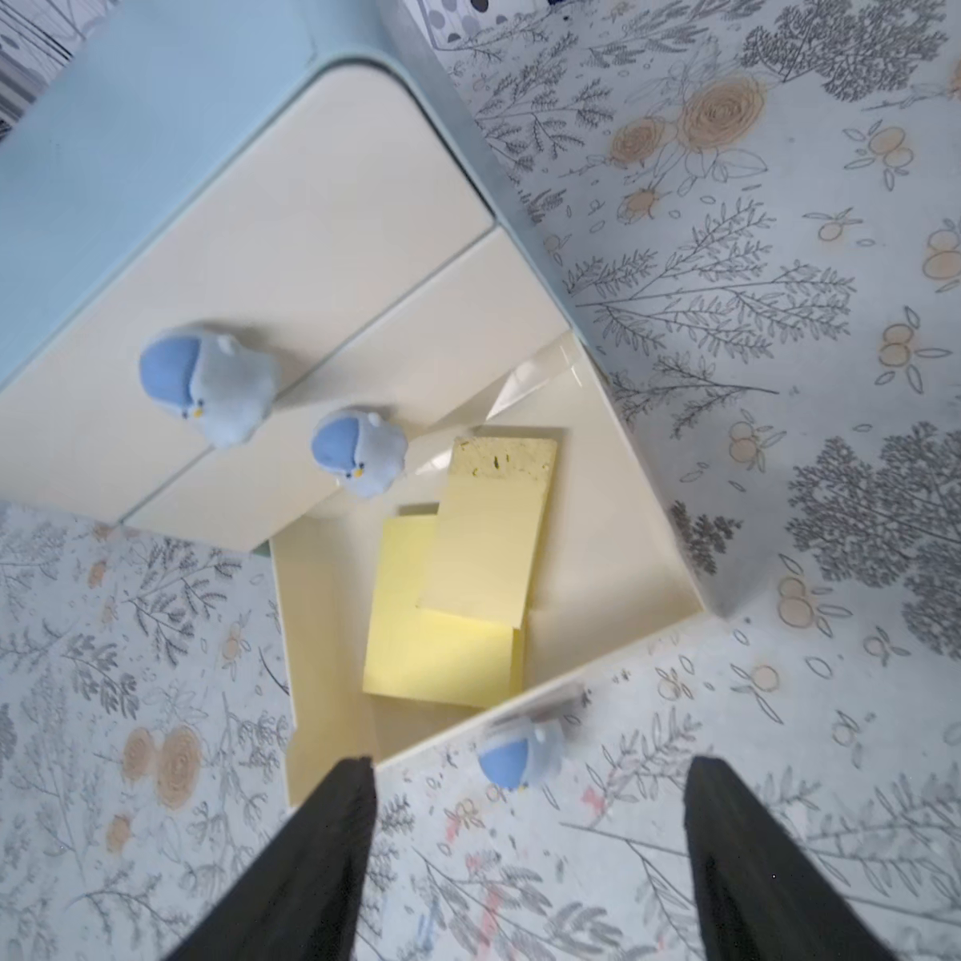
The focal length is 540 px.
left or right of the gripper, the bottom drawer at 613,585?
right
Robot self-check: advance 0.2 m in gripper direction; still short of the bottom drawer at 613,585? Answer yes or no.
No.
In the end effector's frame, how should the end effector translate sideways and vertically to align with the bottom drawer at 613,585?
Right 0.033 m, down 0.048 m.
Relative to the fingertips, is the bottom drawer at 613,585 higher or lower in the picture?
Higher.
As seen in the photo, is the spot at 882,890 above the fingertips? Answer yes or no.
No.
